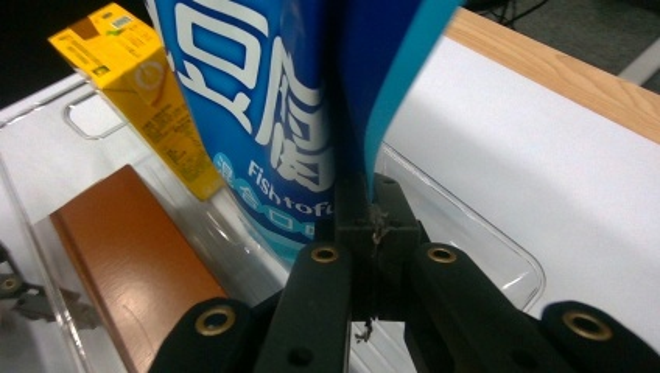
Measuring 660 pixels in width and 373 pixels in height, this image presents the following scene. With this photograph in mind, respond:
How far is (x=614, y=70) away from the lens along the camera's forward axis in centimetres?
112.2

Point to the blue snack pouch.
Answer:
[257, 100]

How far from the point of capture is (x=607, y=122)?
25.7cm

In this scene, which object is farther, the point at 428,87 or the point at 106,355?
the point at 428,87

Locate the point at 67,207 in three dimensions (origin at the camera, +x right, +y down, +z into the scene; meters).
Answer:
(-0.140, 0.011, 0.180)

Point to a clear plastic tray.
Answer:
[498,257]

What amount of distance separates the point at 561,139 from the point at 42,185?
403mm

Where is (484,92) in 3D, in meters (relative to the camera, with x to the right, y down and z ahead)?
(0.131, -0.079, 0.283)

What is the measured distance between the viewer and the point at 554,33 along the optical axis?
49.08 inches

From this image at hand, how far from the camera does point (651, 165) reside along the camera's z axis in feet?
0.772

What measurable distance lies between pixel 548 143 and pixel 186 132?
25.3 centimetres

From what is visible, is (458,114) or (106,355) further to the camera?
(458,114)

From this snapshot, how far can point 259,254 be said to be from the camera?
223 mm

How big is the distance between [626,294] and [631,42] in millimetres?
1452

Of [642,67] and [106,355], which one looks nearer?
[106,355]

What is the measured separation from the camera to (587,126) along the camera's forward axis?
25.7 centimetres

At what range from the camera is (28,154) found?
28.3 cm

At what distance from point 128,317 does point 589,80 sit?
395mm

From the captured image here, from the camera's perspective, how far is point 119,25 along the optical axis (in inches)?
6.78
